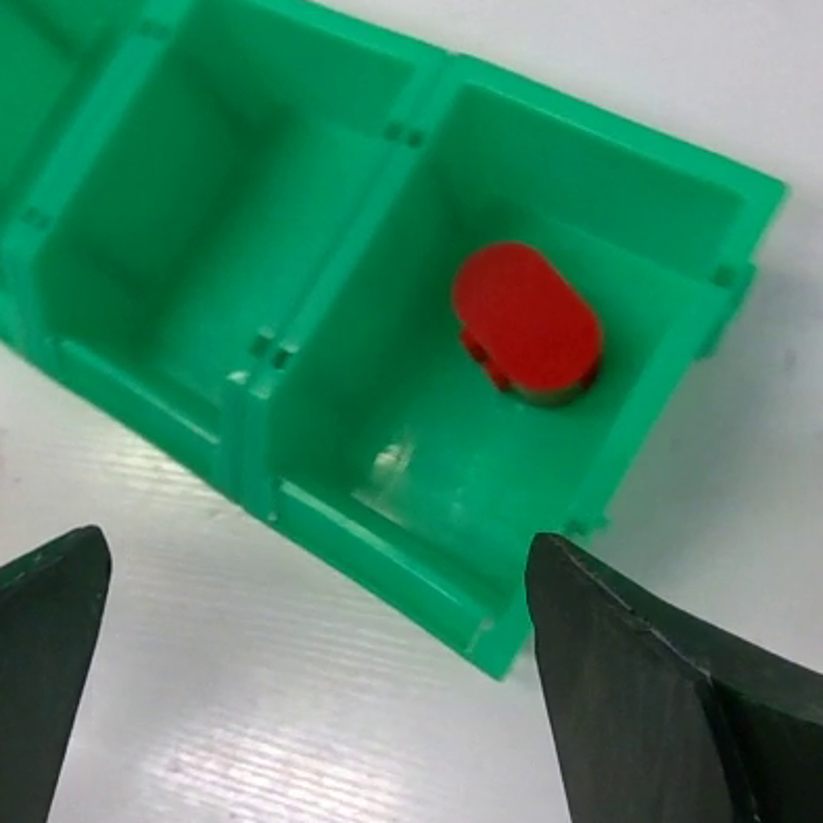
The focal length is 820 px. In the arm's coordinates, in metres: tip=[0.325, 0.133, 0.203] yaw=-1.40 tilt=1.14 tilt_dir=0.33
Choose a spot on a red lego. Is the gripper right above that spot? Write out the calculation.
Red lego: pixel (527, 326)
Where the gripper would land: (460, 594)
Offset right in the image ≈ 0.026 m
Offset up in the image ≈ 0.096 m
Image right, in the arm's axes = (cos(yaw), sin(yaw)) = (cos(-1.40), sin(-1.40)) = (0.170, -0.985)
Image up, in the arm's axes = (-sin(yaw), cos(yaw)) = (0.985, 0.170)
Move = offset right * image right + offset up * image up = 0.026 * (0.170, -0.985) + 0.096 * (0.985, 0.170) = (0.099, -0.009) m
Target = tip + move = (0.325, 0.133) + (0.099, -0.009) = (0.424, 0.124) m
Length of the move = sqrt(0.099^2 + (-0.009)^2) = 0.099 m
Lined up (within 0.02 m)? 0.099 >= 0.02, so no
